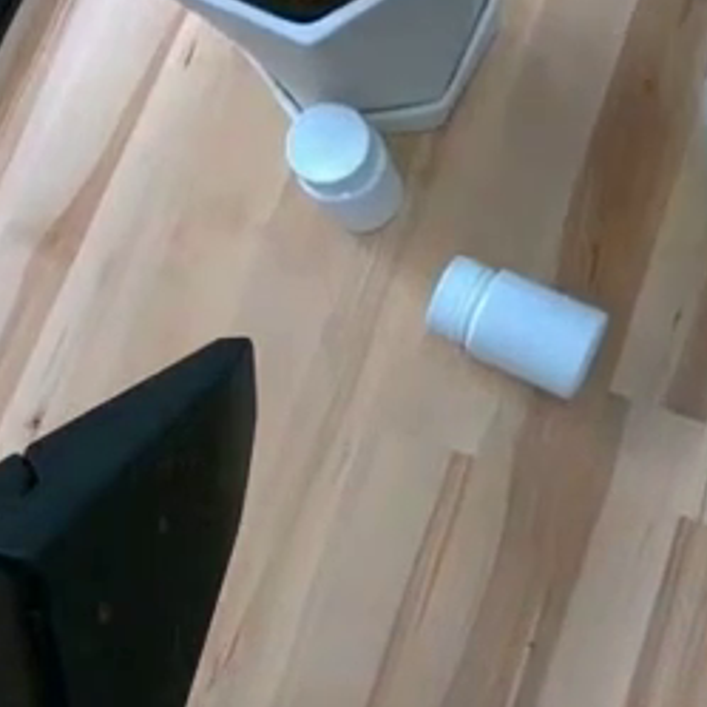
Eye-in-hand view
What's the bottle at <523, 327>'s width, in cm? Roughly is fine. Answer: about 4 cm
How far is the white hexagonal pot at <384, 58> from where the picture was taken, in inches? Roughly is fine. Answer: about 14 in
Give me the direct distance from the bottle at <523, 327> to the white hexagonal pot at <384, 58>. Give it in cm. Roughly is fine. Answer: about 12 cm
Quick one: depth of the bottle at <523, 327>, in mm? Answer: about 382 mm
